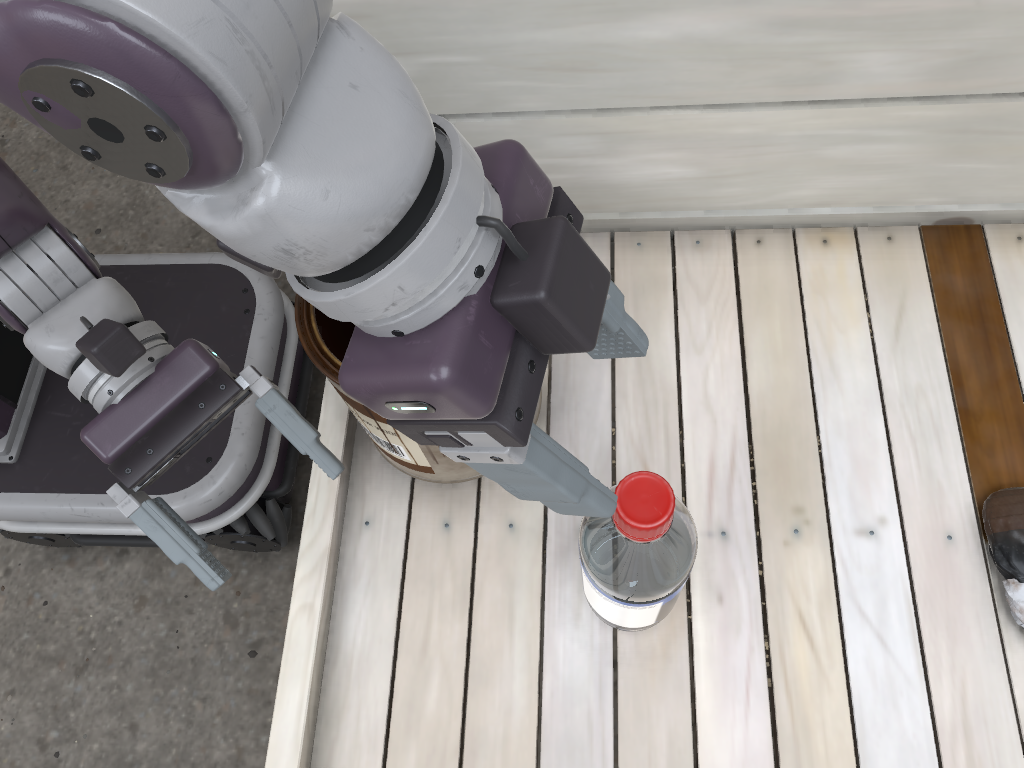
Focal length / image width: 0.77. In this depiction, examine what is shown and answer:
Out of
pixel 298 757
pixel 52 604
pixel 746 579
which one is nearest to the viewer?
pixel 298 757

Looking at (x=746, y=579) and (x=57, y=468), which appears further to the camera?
(x=57, y=468)

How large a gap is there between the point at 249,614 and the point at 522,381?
105.5cm

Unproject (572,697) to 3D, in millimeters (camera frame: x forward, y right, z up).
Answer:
(626, 47, -245)

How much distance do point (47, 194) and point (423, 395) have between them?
1.640 meters

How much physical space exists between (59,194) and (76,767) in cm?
105.1

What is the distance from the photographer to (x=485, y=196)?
24.5cm

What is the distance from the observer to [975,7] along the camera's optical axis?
0.555 m

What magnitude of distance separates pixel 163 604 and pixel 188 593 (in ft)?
0.130

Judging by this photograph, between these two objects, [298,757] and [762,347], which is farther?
[762,347]

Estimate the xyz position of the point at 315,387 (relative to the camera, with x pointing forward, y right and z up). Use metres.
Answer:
(1.332, -0.327, -0.006)

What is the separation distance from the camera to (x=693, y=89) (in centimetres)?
63.4

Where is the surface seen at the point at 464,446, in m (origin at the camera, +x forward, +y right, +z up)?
(0.283, -0.017, -0.022)

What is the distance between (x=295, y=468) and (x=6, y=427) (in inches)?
14.68

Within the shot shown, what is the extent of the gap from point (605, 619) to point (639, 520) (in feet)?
0.704

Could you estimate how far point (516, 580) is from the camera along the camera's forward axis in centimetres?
66.9

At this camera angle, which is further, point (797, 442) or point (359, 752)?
point (797, 442)

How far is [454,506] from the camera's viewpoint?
0.701 meters

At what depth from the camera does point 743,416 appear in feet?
2.326

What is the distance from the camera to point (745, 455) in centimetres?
69.4

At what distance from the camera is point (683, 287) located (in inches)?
30.30

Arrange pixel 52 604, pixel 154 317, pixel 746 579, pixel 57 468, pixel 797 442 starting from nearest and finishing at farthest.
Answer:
pixel 746 579, pixel 797 442, pixel 57 468, pixel 154 317, pixel 52 604

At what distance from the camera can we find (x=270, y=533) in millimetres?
1136
